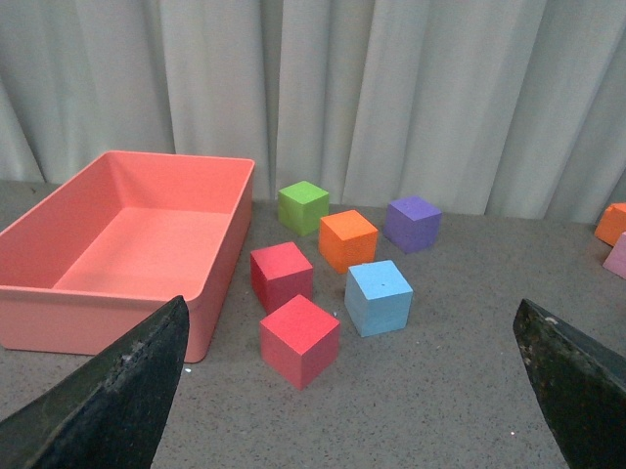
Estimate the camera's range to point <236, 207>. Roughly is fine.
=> The depth is 51 centimeters.
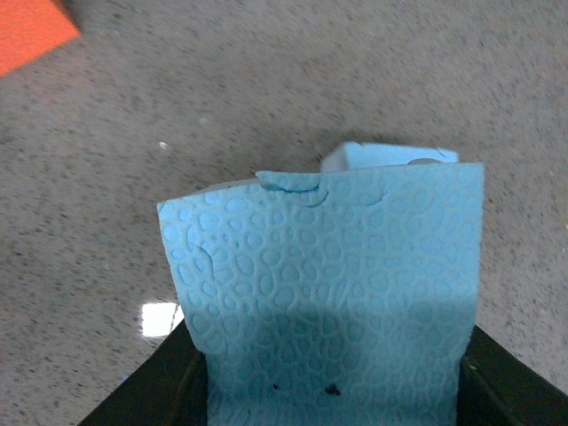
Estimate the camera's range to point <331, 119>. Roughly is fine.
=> The depth is 24 centimeters.
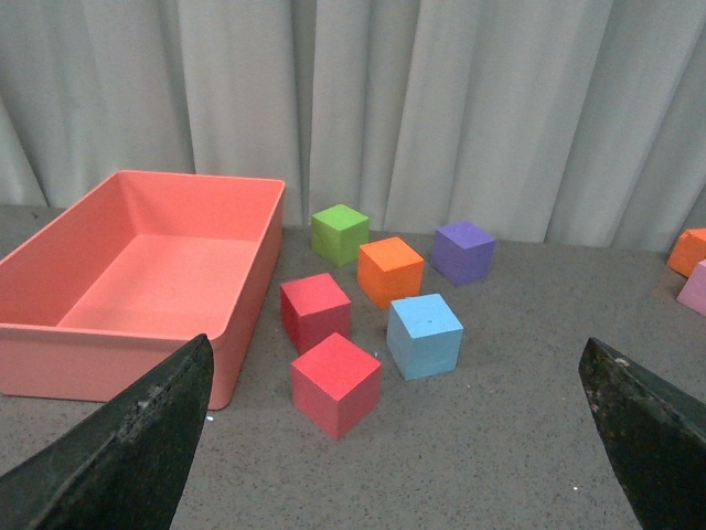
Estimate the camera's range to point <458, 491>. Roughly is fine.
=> The depth is 36 centimeters.
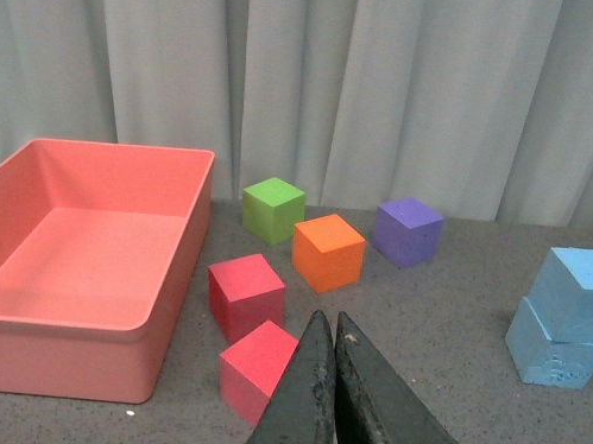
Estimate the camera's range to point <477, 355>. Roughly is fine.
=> The depth is 49 centimeters.
